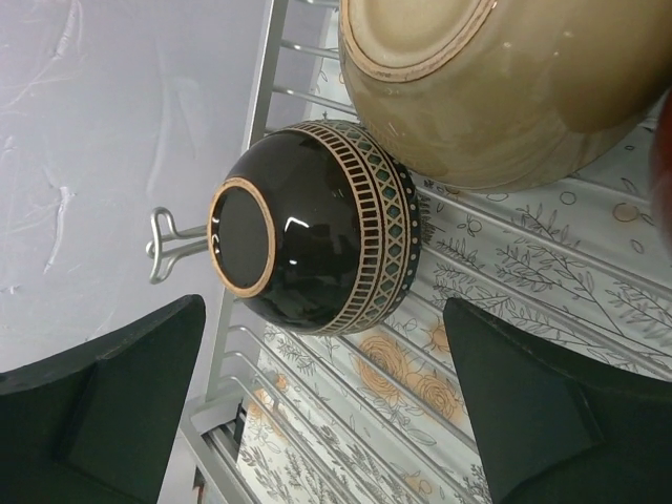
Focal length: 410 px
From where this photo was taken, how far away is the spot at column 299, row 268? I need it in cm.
16.6cm
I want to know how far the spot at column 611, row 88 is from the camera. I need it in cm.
10.7cm
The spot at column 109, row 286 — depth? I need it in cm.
29.9cm
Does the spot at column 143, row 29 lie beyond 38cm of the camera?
no
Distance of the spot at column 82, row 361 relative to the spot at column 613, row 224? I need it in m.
0.192m
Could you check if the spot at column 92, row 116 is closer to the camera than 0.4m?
yes
